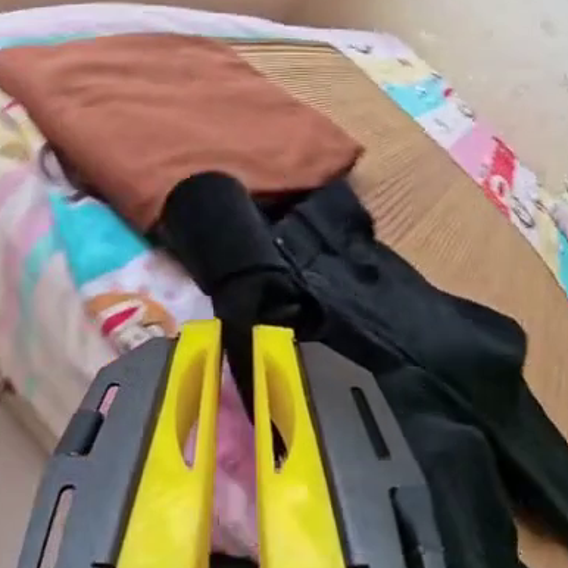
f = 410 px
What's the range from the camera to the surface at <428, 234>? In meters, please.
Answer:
Approximately 0.69m.
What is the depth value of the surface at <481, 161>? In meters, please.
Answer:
About 1.30m from the camera.
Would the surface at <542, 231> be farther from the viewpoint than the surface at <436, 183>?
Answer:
Yes.
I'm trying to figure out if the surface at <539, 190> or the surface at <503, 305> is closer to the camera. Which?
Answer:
Going with the surface at <503, 305>.
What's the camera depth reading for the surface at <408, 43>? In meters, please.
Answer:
Around 1.81m.
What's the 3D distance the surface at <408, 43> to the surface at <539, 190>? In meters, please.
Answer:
About 0.91m apart.
